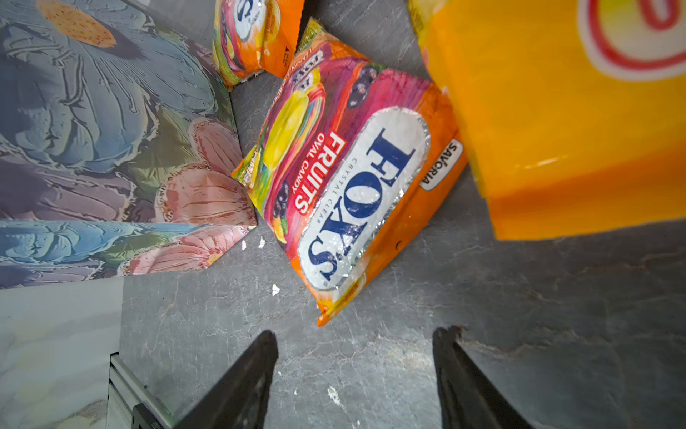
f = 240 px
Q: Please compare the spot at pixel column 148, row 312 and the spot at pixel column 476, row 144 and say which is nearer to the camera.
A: The spot at pixel column 476, row 144.
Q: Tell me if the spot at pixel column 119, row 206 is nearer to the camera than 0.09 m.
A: No.
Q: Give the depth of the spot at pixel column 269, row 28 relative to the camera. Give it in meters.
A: Approximately 0.160 m.
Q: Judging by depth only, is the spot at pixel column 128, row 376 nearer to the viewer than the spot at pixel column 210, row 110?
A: No.
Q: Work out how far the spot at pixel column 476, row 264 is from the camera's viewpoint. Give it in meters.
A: Approximately 0.114 m.
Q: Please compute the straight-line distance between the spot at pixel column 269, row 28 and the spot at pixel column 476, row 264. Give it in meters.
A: Approximately 0.183 m.
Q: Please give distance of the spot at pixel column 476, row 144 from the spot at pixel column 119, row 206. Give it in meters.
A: Approximately 0.197 m.
